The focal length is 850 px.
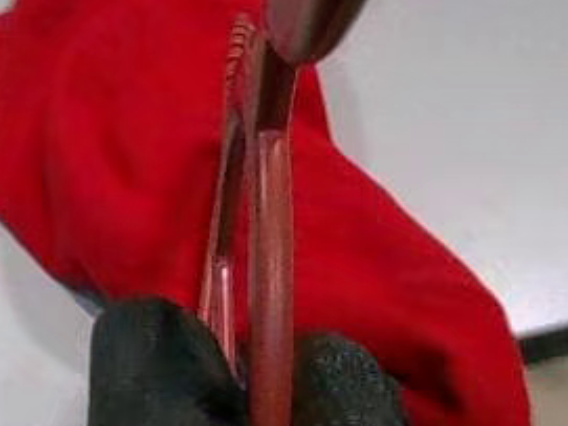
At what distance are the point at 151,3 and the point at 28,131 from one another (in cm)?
8.0

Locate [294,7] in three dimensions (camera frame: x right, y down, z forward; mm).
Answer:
(1, -15, 67)

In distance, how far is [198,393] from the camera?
0.07 m

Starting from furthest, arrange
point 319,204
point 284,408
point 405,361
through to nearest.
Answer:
1. point 319,204
2. point 405,361
3. point 284,408

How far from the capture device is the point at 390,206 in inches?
10.49

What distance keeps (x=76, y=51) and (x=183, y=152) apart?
0.07m

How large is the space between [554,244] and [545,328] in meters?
0.05

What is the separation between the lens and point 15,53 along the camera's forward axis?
13.66 inches

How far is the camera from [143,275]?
0.24 metres

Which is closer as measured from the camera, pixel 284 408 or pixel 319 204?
pixel 284 408

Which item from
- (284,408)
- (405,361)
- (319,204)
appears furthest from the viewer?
(319,204)

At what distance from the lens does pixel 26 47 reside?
346 millimetres

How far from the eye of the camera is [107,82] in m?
0.31

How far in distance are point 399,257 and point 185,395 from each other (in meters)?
0.17

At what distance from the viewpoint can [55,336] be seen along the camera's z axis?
24.7 centimetres

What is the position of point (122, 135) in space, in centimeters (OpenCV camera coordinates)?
(-5.5, -2.6, 29.0)

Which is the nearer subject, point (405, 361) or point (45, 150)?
point (405, 361)

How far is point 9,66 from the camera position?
0.34 meters

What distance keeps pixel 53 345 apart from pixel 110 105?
9.5 centimetres

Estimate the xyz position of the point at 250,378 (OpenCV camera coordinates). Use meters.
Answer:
(-0.003, 0.015, 0.074)

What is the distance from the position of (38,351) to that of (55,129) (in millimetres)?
82

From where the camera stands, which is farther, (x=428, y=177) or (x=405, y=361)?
(x=428, y=177)

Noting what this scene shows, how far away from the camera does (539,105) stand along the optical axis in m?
0.41
